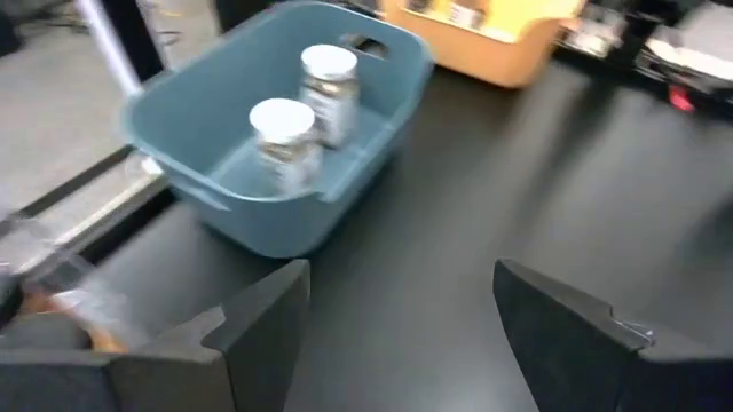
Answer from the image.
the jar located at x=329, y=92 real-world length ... 11 cm.
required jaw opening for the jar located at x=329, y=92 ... 6 cm.
